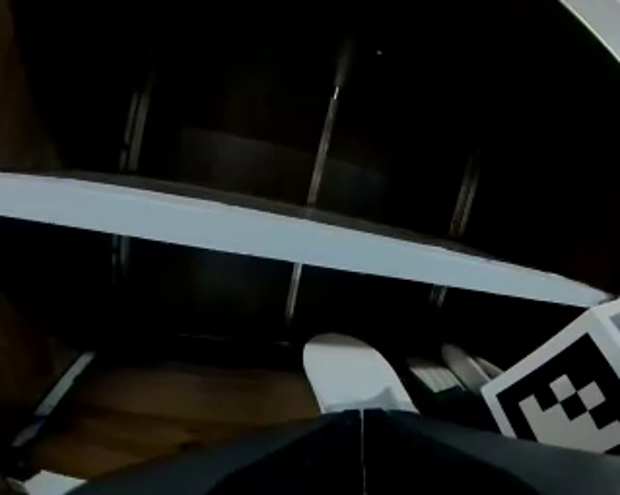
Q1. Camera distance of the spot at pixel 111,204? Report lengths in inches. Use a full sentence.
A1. The camera sees the spot at pixel 111,204 at a depth of 6.5 inches.

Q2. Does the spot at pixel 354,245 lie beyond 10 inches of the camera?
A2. No.

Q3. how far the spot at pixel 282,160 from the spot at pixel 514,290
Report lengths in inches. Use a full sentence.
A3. The distance from the spot at pixel 282,160 to the spot at pixel 514,290 is 18.2 inches.

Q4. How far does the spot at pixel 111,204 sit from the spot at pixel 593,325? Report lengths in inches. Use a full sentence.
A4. Taking depth into account, the spot at pixel 593,325 and the spot at pixel 111,204 are 9.6 inches apart.

